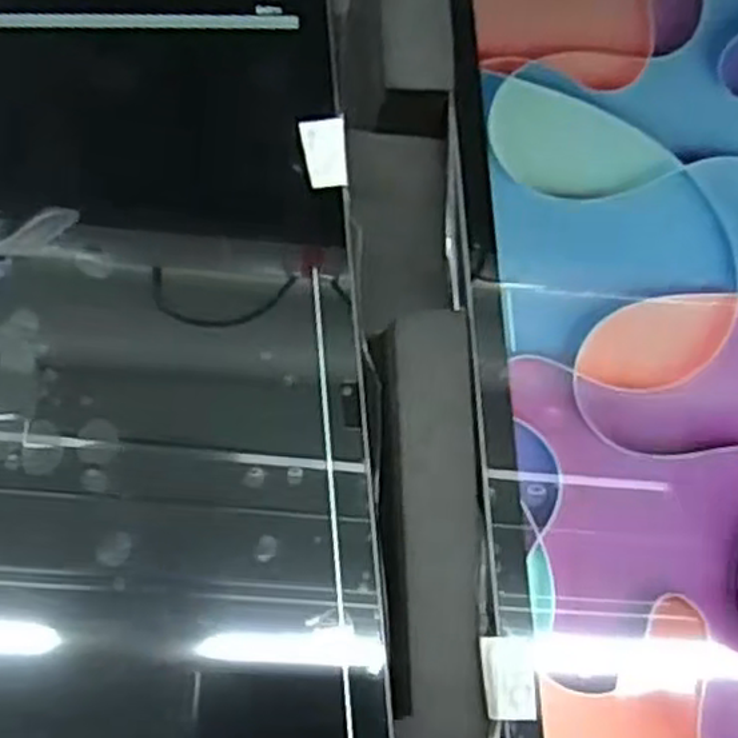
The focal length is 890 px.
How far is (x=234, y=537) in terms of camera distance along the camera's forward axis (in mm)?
217

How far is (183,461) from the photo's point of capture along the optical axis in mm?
222

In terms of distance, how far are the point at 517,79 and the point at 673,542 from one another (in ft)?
0.461

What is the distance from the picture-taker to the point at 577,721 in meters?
0.215

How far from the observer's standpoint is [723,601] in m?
0.232

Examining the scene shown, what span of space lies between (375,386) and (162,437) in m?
0.057

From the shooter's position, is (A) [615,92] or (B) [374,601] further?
(A) [615,92]

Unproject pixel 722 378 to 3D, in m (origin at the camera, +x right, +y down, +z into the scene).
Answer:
(0.098, 0.004, 0.256)

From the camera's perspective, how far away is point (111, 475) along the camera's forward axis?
219 millimetres

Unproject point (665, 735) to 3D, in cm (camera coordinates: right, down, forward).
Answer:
(7.5, 9.3, 21.8)

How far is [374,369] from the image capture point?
24.0 centimetres

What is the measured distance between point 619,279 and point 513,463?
63 mm

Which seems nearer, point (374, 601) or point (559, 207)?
point (374, 601)

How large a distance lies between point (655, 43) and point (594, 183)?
0.052 m

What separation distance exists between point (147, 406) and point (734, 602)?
161 mm

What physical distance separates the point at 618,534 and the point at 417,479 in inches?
2.19

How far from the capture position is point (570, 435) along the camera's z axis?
242mm

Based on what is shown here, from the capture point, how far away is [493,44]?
280 mm

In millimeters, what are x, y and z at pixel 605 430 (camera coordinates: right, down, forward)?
(64, 18, 246)

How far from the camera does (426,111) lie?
0.266m

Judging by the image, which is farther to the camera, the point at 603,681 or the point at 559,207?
the point at 559,207
